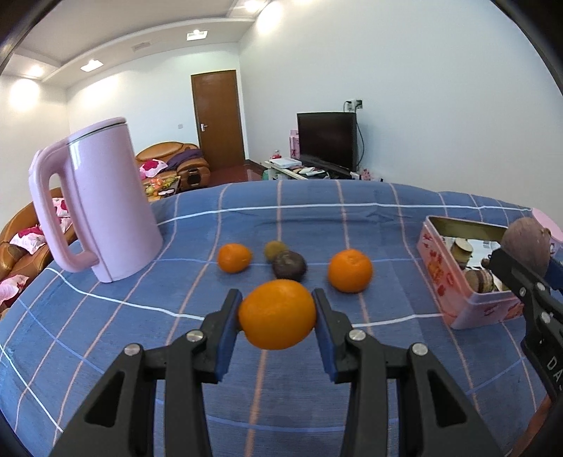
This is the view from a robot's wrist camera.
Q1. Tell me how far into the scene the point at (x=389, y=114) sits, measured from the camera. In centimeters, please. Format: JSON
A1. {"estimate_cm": 109.5}

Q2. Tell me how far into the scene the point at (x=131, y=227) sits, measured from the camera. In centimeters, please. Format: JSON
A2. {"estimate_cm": 24.7}

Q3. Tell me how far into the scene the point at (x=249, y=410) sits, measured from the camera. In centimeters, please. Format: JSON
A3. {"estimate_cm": 11.5}

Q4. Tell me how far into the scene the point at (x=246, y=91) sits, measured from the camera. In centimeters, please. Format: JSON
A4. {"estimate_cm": 328.0}

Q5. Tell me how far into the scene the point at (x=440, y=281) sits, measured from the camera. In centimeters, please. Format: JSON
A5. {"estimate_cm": 18.1}

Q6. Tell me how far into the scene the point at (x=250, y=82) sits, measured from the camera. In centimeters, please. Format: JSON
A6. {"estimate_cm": 297.3}

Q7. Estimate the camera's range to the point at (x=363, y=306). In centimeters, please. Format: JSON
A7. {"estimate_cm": 18.9}

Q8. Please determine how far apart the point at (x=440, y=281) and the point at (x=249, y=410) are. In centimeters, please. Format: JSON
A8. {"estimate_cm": 22.1}

